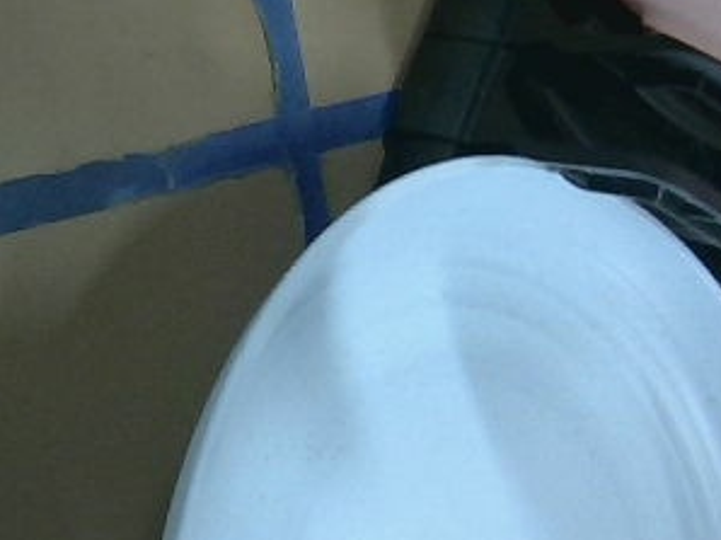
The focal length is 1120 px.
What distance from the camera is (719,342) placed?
0.272 metres

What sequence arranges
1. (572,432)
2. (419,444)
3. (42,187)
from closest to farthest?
(42,187)
(419,444)
(572,432)

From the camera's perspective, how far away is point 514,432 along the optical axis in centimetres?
25.1

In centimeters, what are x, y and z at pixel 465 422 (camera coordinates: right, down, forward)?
(2.2, 3.2, 24.3)

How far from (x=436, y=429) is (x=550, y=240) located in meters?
0.046

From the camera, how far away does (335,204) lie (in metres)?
0.251

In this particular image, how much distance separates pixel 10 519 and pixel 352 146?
0.353 feet

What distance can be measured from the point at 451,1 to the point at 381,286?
7.4 cm

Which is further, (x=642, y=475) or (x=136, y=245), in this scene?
(x=642, y=475)

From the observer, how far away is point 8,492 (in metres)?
0.216

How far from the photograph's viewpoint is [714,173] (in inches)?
10.11

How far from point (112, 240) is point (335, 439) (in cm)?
5.9

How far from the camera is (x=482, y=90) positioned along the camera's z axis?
24.4 cm

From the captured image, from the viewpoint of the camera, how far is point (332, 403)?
0.713 feet

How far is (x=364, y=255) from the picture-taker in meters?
0.208

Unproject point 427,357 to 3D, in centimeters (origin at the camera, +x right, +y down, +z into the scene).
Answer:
(1.3, 1.8, 23.4)

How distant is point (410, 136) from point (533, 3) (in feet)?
0.126

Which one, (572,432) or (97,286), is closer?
(97,286)

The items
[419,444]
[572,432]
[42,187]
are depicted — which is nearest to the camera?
[42,187]

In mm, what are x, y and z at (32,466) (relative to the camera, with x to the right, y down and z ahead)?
(-65, 39, 219)

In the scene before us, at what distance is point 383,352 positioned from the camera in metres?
0.226

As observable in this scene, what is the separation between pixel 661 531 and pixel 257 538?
4.63 inches
